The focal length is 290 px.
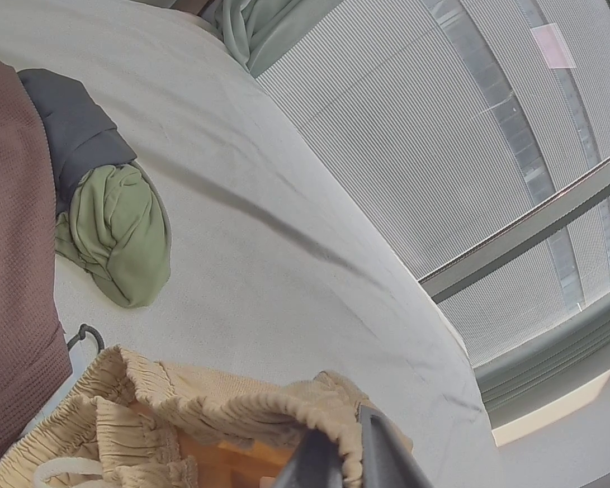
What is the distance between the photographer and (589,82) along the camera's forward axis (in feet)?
2.82

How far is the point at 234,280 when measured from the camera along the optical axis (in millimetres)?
356

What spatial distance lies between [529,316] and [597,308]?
465 mm

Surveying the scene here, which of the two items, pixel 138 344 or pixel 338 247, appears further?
pixel 338 247

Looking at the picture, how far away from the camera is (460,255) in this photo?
4.571 feet

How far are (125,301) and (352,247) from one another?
0.62m

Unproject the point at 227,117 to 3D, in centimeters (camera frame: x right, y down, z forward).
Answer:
(-17.3, -27.4, 60.6)

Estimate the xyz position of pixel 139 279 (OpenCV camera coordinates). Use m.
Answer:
(-0.142, 0.029, 0.233)

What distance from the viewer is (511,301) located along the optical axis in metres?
1.34

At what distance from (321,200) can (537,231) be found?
112.0 cm

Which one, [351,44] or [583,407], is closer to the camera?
[351,44]

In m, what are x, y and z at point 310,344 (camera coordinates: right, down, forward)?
(0.005, 0.142, 0.397)

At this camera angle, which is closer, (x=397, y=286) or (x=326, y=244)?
(x=326, y=244)

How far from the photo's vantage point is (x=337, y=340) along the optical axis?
1.497 ft

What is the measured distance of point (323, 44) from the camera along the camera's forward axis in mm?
1013

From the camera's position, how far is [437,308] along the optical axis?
132.0 cm

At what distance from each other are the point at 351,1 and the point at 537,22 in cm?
79.8

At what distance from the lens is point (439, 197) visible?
1.26 m

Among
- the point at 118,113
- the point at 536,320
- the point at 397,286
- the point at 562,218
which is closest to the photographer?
the point at 118,113

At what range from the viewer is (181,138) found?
0.43 metres

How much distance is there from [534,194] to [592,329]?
99.9cm

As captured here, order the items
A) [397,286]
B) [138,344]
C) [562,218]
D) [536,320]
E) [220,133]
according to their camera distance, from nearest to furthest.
1. [138,344]
2. [220,133]
3. [397,286]
4. [562,218]
5. [536,320]

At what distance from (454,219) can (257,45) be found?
1145mm
